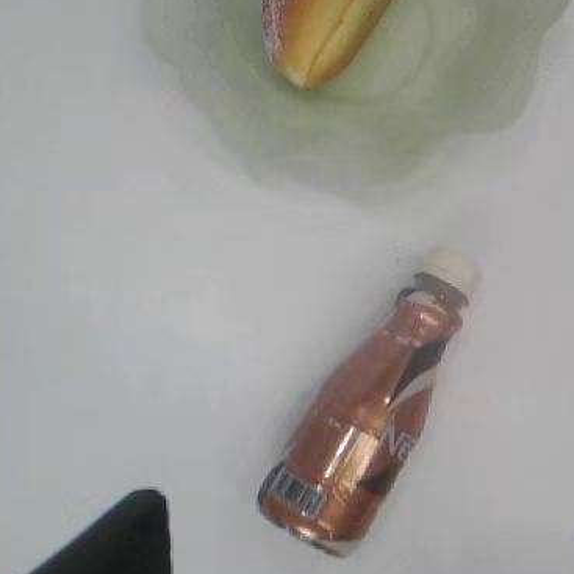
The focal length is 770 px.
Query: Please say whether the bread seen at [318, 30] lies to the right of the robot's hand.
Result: no
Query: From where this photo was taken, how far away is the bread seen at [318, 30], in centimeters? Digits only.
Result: 38.7
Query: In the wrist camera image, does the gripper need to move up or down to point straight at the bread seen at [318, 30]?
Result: up
